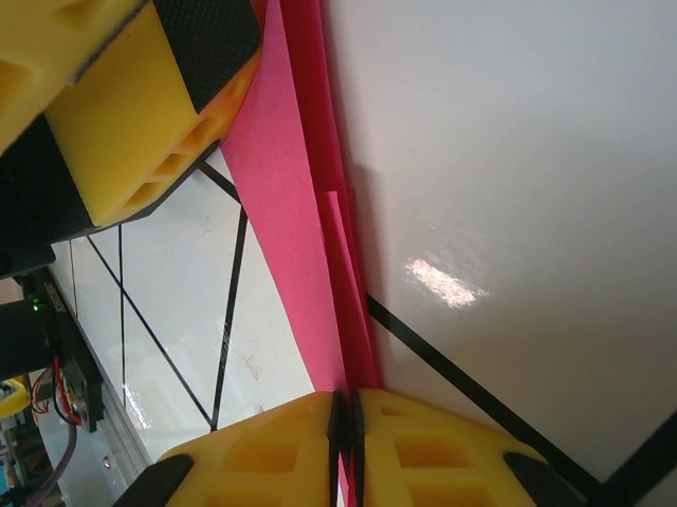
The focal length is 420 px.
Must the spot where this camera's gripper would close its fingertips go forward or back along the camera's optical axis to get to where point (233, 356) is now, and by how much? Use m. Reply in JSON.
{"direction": "forward", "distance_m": 0.049}

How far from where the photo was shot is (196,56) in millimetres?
85

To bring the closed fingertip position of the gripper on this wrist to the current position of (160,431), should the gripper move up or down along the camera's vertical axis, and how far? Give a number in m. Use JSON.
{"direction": "down", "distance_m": 0.059}

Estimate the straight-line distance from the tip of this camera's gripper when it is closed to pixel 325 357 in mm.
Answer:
13

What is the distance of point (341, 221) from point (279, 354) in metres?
0.053

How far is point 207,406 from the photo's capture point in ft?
0.550

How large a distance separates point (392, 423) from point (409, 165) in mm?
46

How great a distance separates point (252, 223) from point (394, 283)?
4.6cm

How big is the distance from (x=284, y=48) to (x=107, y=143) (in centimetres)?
4.7

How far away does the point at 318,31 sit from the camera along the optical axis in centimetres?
7.9

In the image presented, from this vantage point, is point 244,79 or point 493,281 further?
point 244,79

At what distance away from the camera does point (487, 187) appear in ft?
0.214

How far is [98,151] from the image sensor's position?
9.6 cm

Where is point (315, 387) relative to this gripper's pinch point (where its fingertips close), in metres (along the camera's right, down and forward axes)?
(-0.008, -0.001, 0.013)

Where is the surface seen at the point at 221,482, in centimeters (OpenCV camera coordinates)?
(-1.6, 3.1, 5.8)

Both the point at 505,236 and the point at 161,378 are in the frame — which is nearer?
the point at 505,236

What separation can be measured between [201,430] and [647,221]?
17.8 cm

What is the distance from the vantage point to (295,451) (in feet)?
0.220

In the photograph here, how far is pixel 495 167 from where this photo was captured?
6.4cm

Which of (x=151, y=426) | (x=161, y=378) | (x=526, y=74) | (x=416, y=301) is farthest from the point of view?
(x=151, y=426)

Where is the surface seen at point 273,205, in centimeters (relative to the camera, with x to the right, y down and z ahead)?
(-1.5, -1.3, 10.0)

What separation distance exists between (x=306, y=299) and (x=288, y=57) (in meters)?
0.052

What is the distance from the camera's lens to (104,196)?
0.099 m

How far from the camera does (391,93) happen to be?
7.5cm

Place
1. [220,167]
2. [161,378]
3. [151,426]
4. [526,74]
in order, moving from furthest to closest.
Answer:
[151,426]
[161,378]
[220,167]
[526,74]

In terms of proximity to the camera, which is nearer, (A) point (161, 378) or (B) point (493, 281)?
(B) point (493, 281)

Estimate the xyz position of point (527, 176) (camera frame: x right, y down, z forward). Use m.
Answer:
(0.028, -0.012, 0.061)
